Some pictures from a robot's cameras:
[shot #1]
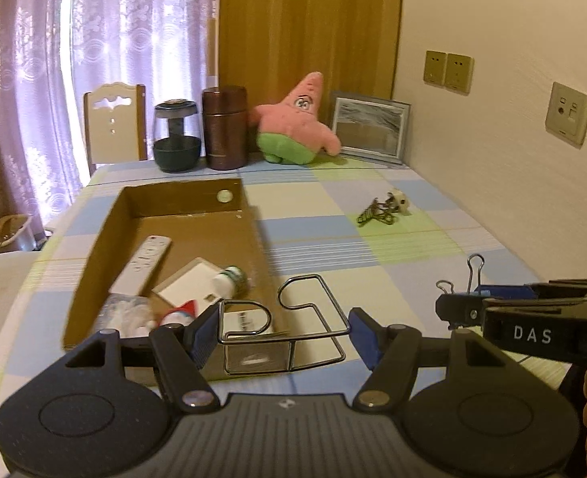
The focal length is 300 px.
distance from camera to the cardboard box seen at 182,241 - 44.3 cm
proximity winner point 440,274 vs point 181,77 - point 440,274
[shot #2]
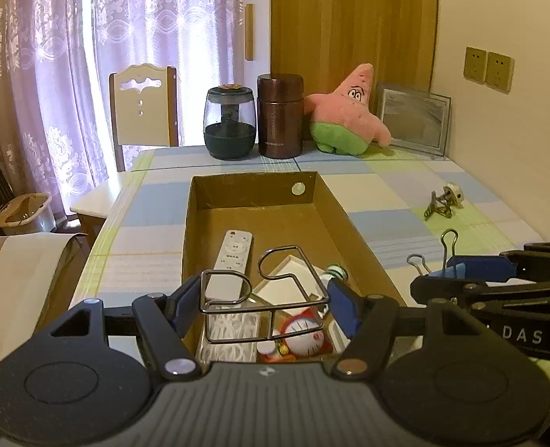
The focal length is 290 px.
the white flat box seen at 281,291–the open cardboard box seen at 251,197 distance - 19.7 cm
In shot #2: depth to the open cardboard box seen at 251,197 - 49.7 cm
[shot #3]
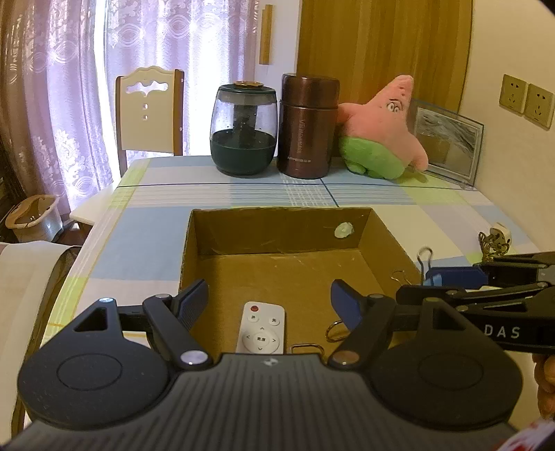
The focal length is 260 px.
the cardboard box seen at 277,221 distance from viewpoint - 28.5 cm
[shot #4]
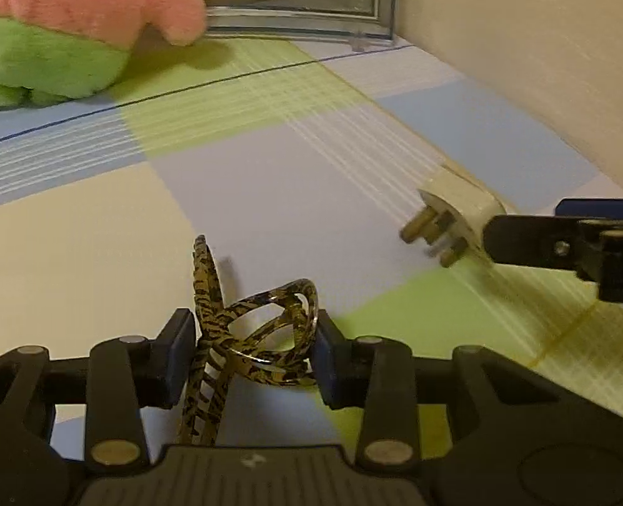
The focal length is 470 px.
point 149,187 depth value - 24.8 cm
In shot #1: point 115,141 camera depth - 115.5 cm
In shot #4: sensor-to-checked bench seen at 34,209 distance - 22.7 cm
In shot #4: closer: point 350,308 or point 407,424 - point 407,424
